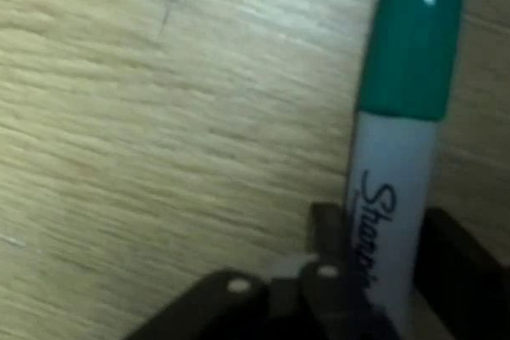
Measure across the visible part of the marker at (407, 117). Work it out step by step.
Physical size: about 2.0 cm
Edge pixels: (357, 109), (438, 122)
Apparent size = sqrt((438 - 357)^2 + (122 - 109)^2) = 82 px
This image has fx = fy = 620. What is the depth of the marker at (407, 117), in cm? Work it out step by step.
Distance from the camera = focal length * physical size / apparent size = 620 * 2.0 / 82 = 15.1 cm
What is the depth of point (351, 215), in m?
0.16
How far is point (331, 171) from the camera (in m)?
0.17
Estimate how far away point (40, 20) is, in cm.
17.0
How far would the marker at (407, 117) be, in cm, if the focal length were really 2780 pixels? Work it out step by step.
Distance from the camera = focal length * physical size / apparent size = 2780 * 2.0 / 82 = 67.8 cm
